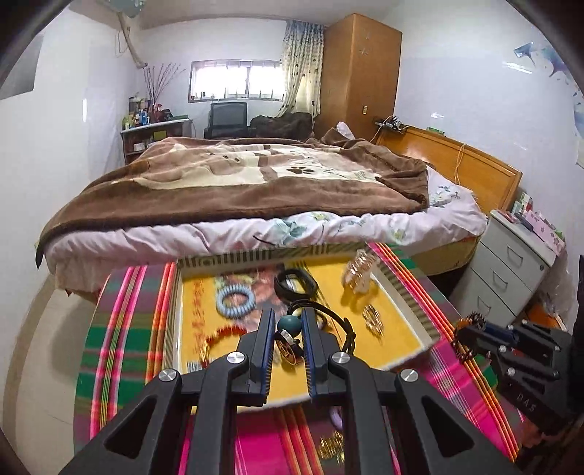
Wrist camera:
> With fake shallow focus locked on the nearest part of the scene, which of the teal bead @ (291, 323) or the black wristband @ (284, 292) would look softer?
The black wristband.
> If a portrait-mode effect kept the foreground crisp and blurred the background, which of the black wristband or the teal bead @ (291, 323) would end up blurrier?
The black wristband.
